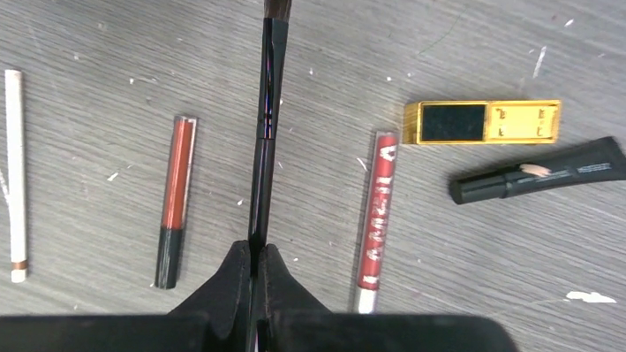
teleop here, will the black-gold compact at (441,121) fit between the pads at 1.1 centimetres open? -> no
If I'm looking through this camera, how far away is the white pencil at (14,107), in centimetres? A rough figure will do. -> 22 centimetres
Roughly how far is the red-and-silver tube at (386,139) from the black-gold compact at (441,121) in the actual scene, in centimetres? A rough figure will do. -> 3 centimetres
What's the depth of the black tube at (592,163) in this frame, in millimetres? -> 209 millimetres
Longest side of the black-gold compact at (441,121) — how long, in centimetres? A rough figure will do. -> 8 centimetres
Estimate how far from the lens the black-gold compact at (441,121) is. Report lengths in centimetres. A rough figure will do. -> 20 centimetres
